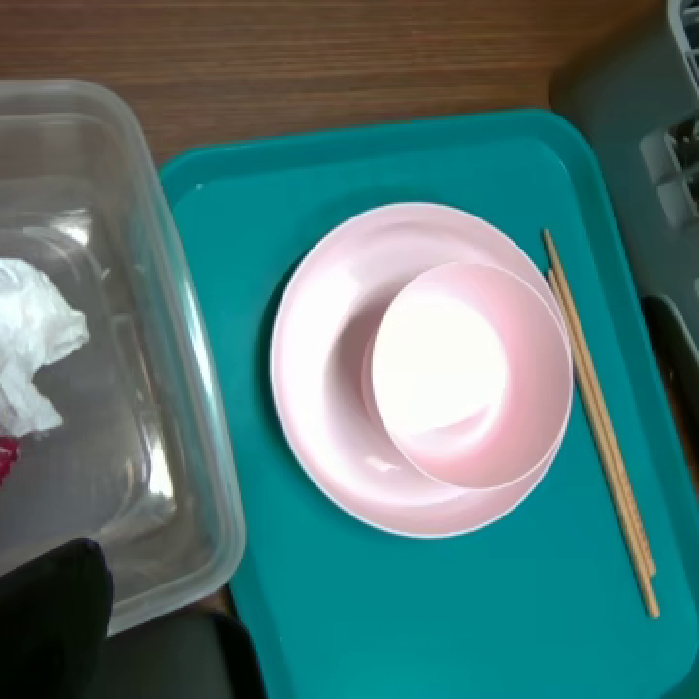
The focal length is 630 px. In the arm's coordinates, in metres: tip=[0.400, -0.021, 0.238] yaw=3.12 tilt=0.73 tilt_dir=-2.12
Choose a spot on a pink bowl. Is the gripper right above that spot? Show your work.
Pink bowl: pixel (470, 342)
Spot straight below the gripper: (243, 501)
Error right in the image: about 0.143 m
Error up in the image: about 0.083 m
Image right, in the arm's axes = (cos(yaw), sin(yaw)) = (cos(3.12), sin(3.12)) = (-1.000, 0.022)
Image up, in the arm's axes = (-sin(yaw), cos(yaw)) = (-0.022, -1.000)
Move = error right * image right + error up * image up = 0.143 * (-1.000, 0.022) + 0.083 * (-0.022, -1.000) = (-0.145, -0.080) m
Target = tip + move = (0.400, -0.021) + (-0.145, -0.080) = (0.255, -0.101) m
Distance to move = sqrt((-0.145)^2 + (-0.080)^2) = 0.166 m
Lined up (within 0.02 m)? 0.166 >= 0.02, so no
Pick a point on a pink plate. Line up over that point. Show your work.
Pink plate: pixel (404, 239)
Spot straight below the gripper: (243, 501)
Error right in the image: about 0.098 m
Error up in the image: about 0.138 m
Image right, in the arm's axes = (cos(yaw), sin(yaw)) = (cos(3.12), sin(3.12)) = (-1.000, 0.022)
Image up, in the arm's axes = (-sin(yaw), cos(yaw)) = (-0.022, -1.000)
Move = error right * image right + error up * image up = 0.098 * (-1.000, 0.022) + 0.138 * (-0.022, -1.000) = (-0.101, -0.136) m
Target = tip + move = (0.400, -0.021) + (-0.101, -0.136) = (0.299, -0.157) m
Distance to move = sqrt((-0.101)^2 + (-0.136)^2) = 0.169 m
Lined up to begin with (within 0.02 m)? 0.169 >= 0.02, so no
